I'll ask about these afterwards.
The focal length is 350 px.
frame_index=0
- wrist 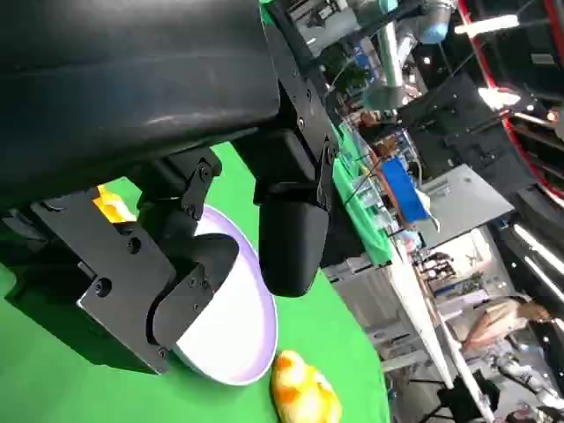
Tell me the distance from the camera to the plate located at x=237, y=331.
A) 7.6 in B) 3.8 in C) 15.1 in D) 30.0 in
C
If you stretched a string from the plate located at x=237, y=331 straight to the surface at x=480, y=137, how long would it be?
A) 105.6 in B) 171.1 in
A
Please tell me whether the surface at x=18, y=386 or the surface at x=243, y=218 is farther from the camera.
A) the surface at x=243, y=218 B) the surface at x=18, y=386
A
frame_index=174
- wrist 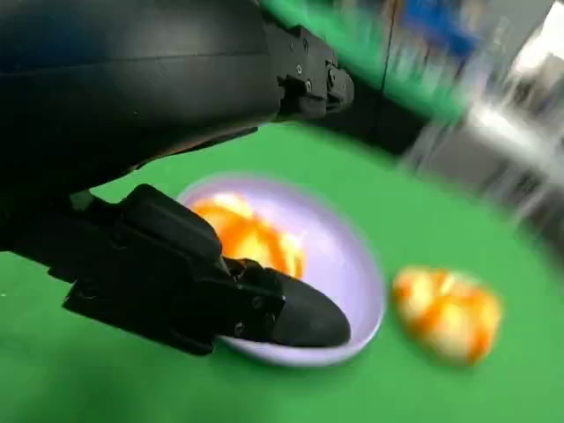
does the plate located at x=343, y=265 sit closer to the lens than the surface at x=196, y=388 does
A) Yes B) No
B
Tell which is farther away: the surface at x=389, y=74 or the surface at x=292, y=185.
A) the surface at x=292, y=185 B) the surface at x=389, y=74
B
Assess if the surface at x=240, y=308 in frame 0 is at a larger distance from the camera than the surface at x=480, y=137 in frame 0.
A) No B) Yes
A
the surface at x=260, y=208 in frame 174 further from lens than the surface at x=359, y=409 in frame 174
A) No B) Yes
B
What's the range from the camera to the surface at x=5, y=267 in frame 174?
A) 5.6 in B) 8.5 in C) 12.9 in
B
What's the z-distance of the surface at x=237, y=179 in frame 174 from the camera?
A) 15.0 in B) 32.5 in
A
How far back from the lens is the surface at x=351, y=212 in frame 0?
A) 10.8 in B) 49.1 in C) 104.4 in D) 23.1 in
B
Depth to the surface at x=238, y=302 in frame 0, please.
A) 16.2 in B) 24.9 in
A
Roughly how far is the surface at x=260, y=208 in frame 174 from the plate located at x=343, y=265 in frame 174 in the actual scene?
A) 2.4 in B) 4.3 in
B
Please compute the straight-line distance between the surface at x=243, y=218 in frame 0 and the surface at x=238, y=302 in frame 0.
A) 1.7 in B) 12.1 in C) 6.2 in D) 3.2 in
C
